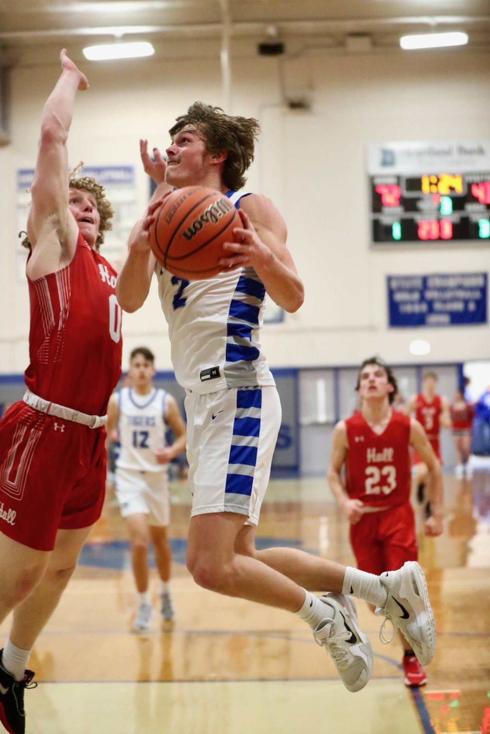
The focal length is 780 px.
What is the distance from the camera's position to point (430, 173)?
1517cm

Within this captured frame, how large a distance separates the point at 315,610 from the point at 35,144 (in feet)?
48.0

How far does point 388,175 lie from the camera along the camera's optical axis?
604 inches

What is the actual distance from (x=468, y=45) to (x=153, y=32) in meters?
6.33

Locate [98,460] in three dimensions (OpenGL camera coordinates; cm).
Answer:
(-59, -38, -313)

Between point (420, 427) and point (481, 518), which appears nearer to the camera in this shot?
point (420, 427)

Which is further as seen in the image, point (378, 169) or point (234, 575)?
point (378, 169)

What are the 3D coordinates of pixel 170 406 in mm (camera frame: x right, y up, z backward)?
(-586, -311, -6082)

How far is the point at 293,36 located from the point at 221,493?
14.9 metres

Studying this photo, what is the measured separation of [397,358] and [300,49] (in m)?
6.59

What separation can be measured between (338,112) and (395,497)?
508 inches

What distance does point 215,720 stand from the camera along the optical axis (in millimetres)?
3453

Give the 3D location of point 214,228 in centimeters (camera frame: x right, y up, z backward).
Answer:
(-10, 45, -254)

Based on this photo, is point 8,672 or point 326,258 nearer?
point 8,672

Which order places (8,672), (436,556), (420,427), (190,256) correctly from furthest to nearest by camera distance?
(436,556) → (420,427) → (8,672) → (190,256)

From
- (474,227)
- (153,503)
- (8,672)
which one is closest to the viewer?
(8,672)

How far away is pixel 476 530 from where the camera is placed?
853 centimetres

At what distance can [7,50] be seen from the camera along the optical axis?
51.7 ft

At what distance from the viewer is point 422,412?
11.1 meters

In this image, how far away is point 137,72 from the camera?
52.2 ft

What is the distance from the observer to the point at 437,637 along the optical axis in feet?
15.3

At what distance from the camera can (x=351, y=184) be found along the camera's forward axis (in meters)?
15.7

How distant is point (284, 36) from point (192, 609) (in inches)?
520
